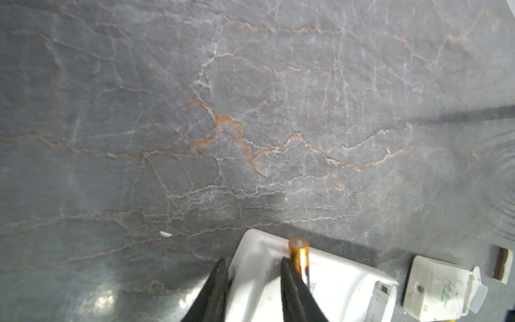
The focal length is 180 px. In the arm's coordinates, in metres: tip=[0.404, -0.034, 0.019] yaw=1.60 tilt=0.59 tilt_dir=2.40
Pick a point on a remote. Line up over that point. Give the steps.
Remote: pixel (380, 305)
Going straight down, the gripper lands at: (253, 268)
Offset right in the image ≈ 0.105 m
Offset up in the image ≈ -0.053 m
Image right, in the arm's axes = (cos(yaw), sin(yaw)) = (cos(1.60), sin(1.60)) = (-0.029, 1.000)
Image up, in the arm's axes = (-sin(yaw), cos(yaw)) = (-1.000, -0.029)
Move = offset right × image right + offset up × image up = 0.105 × (-0.029, 1.000) + (-0.053) × (-1.000, -0.029) = (0.050, 0.107) m
New position = tip + move = (0.404, -0.034) + (0.050, 0.107) = (0.454, 0.073) m
Length of the move = √(0.050² + 0.107²) = 0.118 m
Lined up before the move (within 0.02 m)? 0.118 ≥ 0.02, so no
